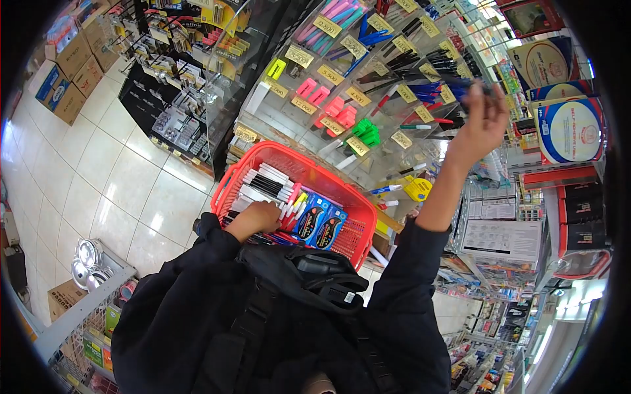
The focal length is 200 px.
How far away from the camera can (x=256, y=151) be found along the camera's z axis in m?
0.428

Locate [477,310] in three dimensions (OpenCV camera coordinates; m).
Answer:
(4.510, 3.023, 3.349)

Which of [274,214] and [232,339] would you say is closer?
[232,339]

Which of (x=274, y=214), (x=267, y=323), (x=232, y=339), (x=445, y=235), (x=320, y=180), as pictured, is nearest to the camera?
(x=232, y=339)

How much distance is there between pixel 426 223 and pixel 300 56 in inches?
14.91

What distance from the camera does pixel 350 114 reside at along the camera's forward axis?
39.9 cm

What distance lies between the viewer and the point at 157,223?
40.85 inches

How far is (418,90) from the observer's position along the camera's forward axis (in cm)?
35.5

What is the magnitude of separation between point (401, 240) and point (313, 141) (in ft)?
1.074

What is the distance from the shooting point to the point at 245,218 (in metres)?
0.399

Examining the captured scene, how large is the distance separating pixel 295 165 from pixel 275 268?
1.198 feet

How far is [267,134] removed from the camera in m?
0.455

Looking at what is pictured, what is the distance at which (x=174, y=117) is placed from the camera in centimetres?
96.7

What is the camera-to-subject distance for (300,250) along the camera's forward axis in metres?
0.325

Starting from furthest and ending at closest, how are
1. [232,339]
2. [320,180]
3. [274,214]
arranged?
1. [320,180]
2. [274,214]
3. [232,339]

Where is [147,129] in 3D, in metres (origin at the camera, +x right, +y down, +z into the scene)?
(-0.918, -0.390, 0.839)

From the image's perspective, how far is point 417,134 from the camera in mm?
475

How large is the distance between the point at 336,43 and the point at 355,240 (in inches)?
20.86

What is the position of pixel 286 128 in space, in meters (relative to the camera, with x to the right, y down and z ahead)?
(-0.056, -0.175, 0.494)

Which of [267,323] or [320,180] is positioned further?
[320,180]

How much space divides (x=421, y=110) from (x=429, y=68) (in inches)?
4.03

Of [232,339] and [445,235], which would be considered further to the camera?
[445,235]

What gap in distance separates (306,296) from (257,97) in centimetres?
39.7
